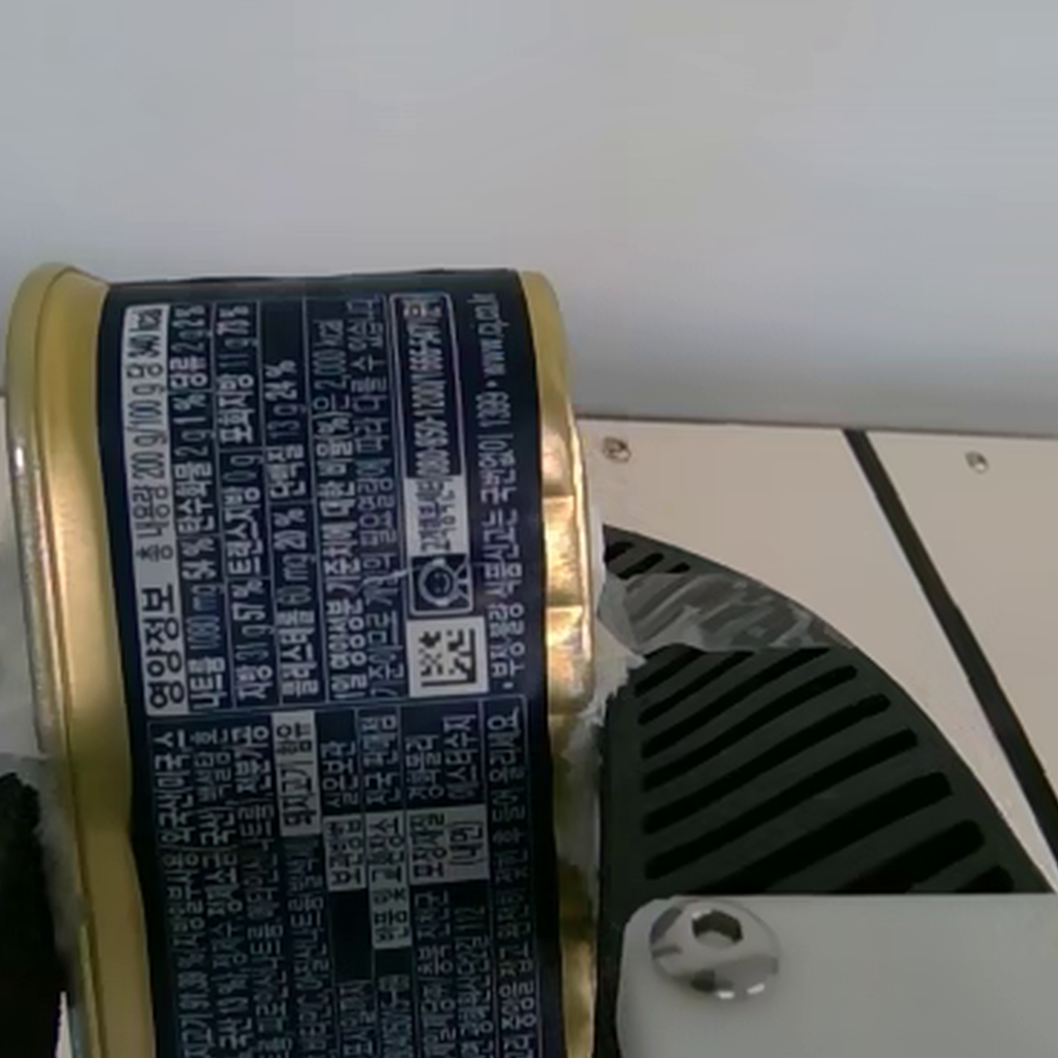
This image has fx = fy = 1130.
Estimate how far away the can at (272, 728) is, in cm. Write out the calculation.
Actual span ≈ 4.6 cm
Endpoints: (41, 753), (589, 694)
Span in pixels = √((589 − 41)² + (753 − 694)²) = 551 px
Distance from the camera = focal length × actual span / span in pixels = 1130 × 4.6 / 551 = 9.4 cm
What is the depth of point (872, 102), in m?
0.473
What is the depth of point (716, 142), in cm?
47.6
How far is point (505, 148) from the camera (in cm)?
45.7
